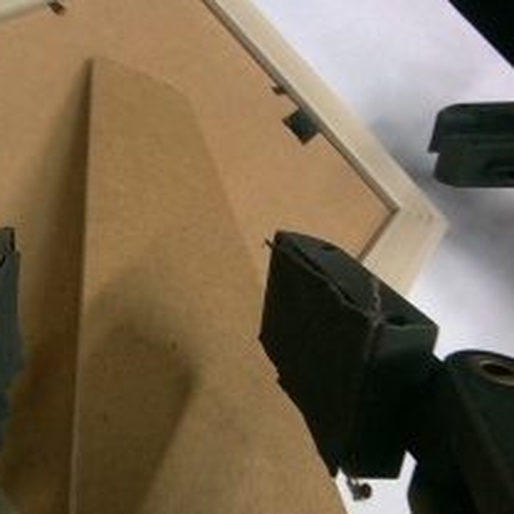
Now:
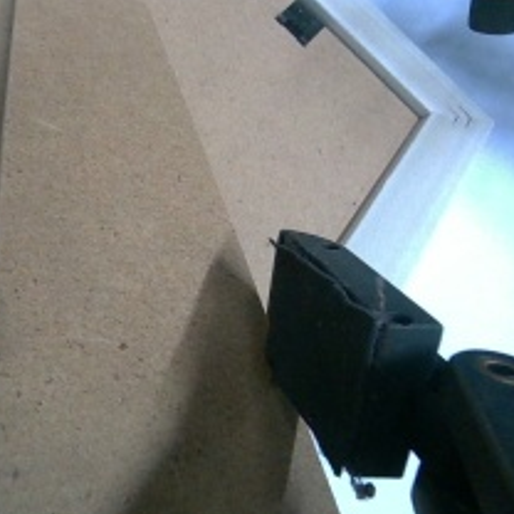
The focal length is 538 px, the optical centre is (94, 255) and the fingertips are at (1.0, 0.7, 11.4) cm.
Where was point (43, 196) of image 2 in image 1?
[116, 238]
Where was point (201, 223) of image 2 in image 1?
[231, 265]
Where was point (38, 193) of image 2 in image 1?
[112, 236]
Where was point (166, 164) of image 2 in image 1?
[205, 220]
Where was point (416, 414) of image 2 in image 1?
[412, 414]
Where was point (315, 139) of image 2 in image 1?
[311, 218]
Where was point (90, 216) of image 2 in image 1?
[149, 254]
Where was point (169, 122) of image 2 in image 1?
[206, 189]
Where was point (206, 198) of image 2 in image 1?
[234, 247]
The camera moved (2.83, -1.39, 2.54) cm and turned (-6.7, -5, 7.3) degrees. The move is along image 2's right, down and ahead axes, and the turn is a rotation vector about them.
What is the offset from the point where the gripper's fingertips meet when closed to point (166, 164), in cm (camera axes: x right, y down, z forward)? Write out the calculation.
Same point in image 1: (205, 220)
Lens distortion: small
Corrected for the turn = (205, 220) rotated by (6.7, 5, -7.3) degrees = (247, 137)
Shift in x = 247 - 166 = 81 px
Pixels from centre = 247 - 94 = 153 px
Depth = (focal length * move right - pixels from centre * move ahead) / shift = (538 * 2.83 - 153 * 2.54) / 81 = (1522.54 - 388.62) / 81 = 1133.92 / 81 = 14.0 cm
Right of the camera = (x - centre x) * depth / focal length = (166 - 94) * 14.0 / 538 = 1.9 cm
Down from the camera = (y - centre y) * depth / focal length = (164 - 255) * 14.0 / 538 = -2.4 cm
Offset = (right, down, depth) - fingertips = (1.9, -2.4, 14.0) - (1.0, 0.7, 11.4) = (0.9, -3.1, 2.6) cm
Is that point where the fingertips would close? no
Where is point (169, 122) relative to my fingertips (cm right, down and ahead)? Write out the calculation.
Same point in image 1: (206, 189)
Lens distortion: small
Corrected for the turn = (206, 189) rotated by (6.7, 5, -7.3) degrees = (245, 104)
Shift in x = 245 - 169 = 76 px
Pixels from centre = 245 - 94 = 151 px
Depth = (focal length * move right - pixels from centre * move ahead) / shift = (538 * 2.83 - 151 * 2.54) / 76 = (1522.54 - 383.54) / 76 = 1139 / 76 = 15.0 cm
Right of the camera = (x - centre x) * depth / focal length = (169 - 94) * 15.0 / 538 = 2.1 cm
Down from the camera = (y - centre y) * depth / focal length = (122 - 255) * 15.0 / 538 = -3.7 cm
Offset = (right, down, depth) - fingertips = (2.1, -3.7, 15.0) - (1.0, 0.7, 11.4) = (1.1, -4.4, 3.6) cm
Is that point where the fingertips would close? no
